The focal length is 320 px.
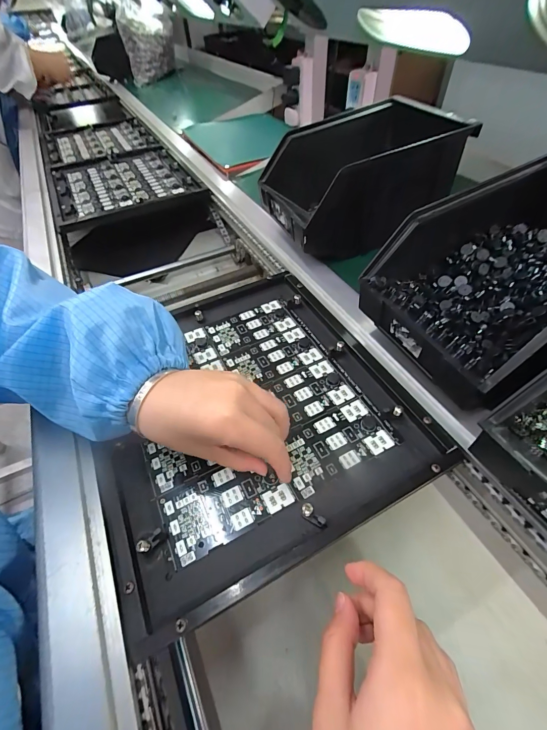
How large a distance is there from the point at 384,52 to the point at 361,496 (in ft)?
2.603

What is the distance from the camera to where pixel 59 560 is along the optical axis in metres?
0.228

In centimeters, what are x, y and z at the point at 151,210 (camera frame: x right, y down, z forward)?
(-23.2, -29.4, 61.0)

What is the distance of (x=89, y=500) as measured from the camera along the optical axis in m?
0.254

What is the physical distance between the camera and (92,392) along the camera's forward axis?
215mm

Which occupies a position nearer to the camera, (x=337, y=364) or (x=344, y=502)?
(x=344, y=502)

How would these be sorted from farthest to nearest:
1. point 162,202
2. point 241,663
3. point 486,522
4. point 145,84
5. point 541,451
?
point 145,84 > point 162,202 > point 486,522 > point 241,663 > point 541,451

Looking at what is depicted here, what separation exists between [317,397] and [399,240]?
161mm

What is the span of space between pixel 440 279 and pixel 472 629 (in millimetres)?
323

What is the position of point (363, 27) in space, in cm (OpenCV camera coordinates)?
(13.2, -49.9, 47.5)

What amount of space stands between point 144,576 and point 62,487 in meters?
0.103

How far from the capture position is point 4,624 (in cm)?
19.7

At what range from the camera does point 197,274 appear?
0.643 metres

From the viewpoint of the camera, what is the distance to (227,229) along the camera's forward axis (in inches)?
25.65

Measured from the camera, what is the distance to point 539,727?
0.241 metres

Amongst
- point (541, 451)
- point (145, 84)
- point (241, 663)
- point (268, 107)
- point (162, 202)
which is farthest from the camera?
point (145, 84)

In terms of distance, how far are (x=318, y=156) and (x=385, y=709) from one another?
19.80 inches

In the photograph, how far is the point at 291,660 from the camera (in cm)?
26.8

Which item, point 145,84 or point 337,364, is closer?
point 337,364

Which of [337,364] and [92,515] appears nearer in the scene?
[92,515]

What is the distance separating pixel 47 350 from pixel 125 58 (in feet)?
5.675

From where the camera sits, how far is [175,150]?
0.773 m

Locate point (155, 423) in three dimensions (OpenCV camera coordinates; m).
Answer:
(-0.080, 0.040, 0.219)
